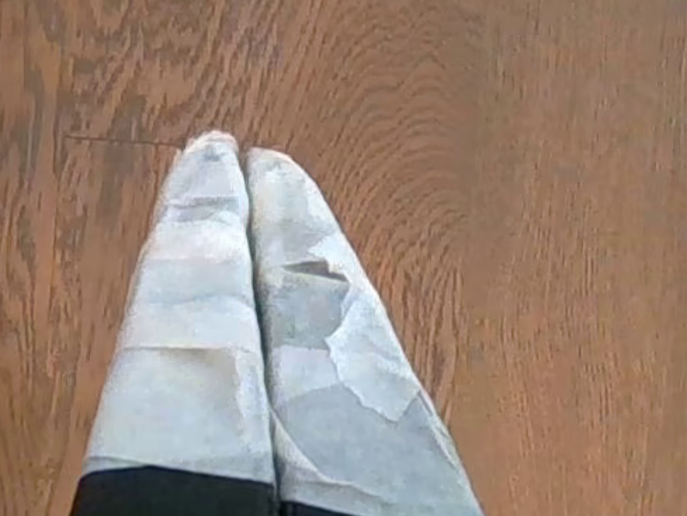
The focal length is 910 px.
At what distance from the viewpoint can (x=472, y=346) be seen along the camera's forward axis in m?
0.611

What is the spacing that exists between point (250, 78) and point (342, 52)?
60 millimetres

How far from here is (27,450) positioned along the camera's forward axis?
0.549 meters

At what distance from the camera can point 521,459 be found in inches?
24.58

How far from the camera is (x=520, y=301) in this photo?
616mm

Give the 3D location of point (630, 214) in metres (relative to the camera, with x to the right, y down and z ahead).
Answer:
(0.178, -0.029, 0.629)

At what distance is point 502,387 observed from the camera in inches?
24.31

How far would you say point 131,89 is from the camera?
0.550 m

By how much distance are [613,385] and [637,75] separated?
0.200 meters

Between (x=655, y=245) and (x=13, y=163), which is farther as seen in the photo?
(x=655, y=245)

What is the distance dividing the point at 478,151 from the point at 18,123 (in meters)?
0.292

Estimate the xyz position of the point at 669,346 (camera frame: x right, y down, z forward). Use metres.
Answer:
(0.204, 0.056, 0.642)

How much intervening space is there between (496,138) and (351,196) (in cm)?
10.0

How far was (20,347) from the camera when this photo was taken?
21.44 inches

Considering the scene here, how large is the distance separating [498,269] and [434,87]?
0.123 m

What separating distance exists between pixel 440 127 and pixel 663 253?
6.61 inches

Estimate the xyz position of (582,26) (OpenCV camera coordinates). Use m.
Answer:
(0.147, -0.148, 0.611)

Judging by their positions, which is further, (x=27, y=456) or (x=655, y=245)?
(x=655, y=245)

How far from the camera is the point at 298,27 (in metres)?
0.571

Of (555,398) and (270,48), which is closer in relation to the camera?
(270,48)

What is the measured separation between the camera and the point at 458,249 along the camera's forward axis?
604mm
